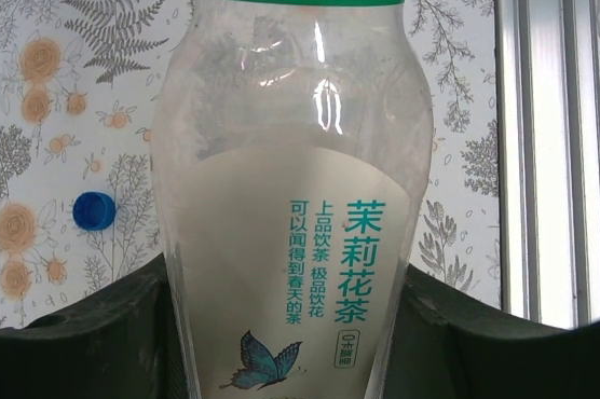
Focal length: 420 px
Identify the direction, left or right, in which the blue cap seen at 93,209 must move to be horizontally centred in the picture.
right

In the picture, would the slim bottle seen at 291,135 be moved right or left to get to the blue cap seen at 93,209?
left

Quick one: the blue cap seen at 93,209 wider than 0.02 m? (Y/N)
Y

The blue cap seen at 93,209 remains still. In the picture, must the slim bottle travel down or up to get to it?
down

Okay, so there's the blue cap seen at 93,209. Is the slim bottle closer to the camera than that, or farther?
closer

